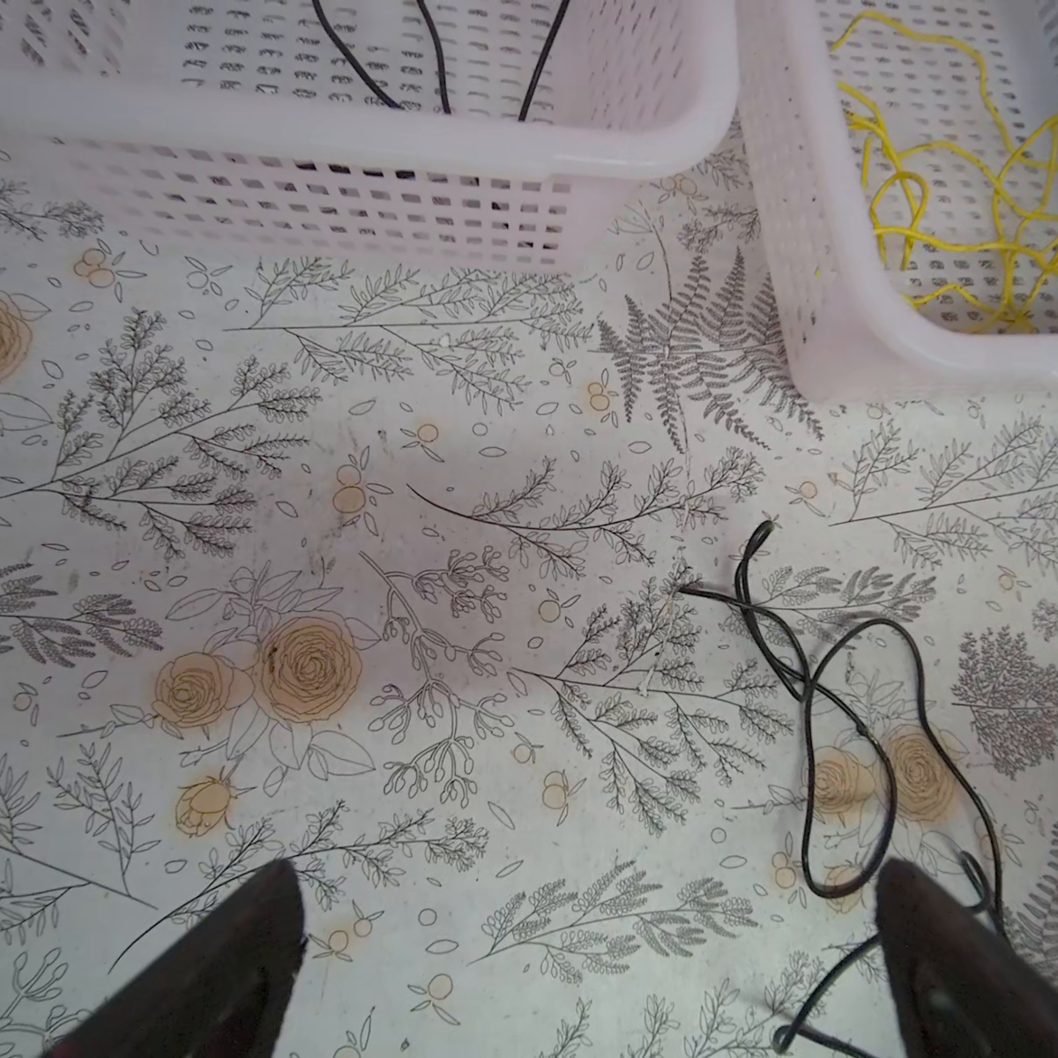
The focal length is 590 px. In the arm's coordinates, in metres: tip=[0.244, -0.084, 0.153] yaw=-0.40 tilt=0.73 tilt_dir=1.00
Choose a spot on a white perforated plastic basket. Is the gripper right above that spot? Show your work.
White perforated plastic basket: pixel (198, 100)
Where the gripper would land: (532, 791)
Error right in the picture ≈ -0.097 m
Error up in the picture ≈ 0.176 m
Picture right, in the arm's axes = (cos(yaw), sin(yaw)) = (cos(-0.40), sin(-0.40)) = (0.921, -0.389)
Picture up, in the arm's axes = (-sin(yaw), cos(yaw)) = (0.389, 0.921)
Move = error right · picture right + error up · picture up = -0.097 · (0.921, -0.389) + 0.176 · (0.389, 0.921) = (-0.021, 0.200) m
Target = tip + move = (0.244, -0.084) + (-0.021, 0.200) = (0.223, 0.116) m
Distance to move = √((-0.021)² + 0.200²) = 0.201 m
Lined up (within 0.02 m)? 0.201 ≥ 0.02, so no
